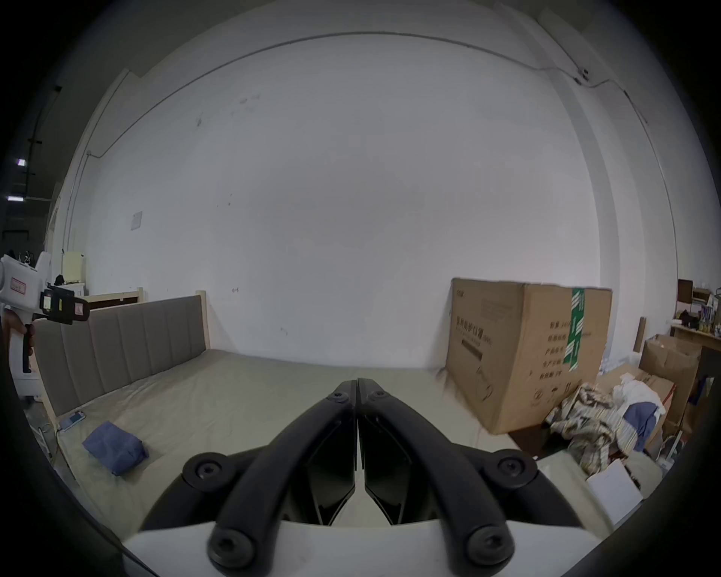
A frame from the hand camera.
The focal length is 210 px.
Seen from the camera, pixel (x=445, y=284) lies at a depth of 1078 mm.
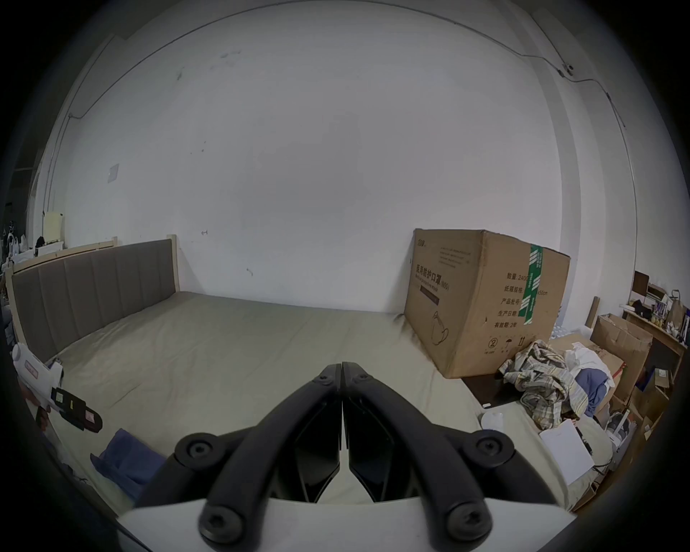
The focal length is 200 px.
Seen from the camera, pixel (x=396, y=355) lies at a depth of 728 mm.
